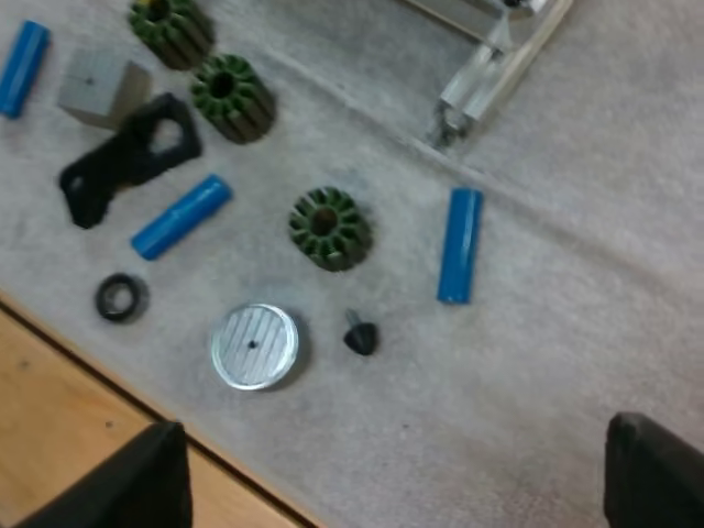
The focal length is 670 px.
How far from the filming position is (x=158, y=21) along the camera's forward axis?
407 millimetres

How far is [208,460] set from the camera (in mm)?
387

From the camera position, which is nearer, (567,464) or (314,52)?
(567,464)

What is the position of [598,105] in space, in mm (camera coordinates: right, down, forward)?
(136, -96, 383)

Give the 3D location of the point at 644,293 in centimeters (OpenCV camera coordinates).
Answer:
(15.2, 1.0, 36.1)

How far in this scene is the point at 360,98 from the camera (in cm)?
41.1

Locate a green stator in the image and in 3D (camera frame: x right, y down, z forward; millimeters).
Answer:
(329, 228), at (-17, -26, 369)

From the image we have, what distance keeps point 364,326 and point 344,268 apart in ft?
0.123

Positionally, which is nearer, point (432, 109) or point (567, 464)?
point (567, 464)

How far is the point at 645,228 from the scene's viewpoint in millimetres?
366

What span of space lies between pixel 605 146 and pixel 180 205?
248mm

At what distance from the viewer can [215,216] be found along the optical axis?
415mm

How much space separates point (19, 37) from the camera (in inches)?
17.70

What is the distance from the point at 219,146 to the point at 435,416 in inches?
8.34

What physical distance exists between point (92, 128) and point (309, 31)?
15.5 cm

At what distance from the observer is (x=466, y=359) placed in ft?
1.219

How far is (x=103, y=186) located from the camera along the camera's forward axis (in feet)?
1.375

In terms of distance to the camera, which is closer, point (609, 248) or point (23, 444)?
point (609, 248)
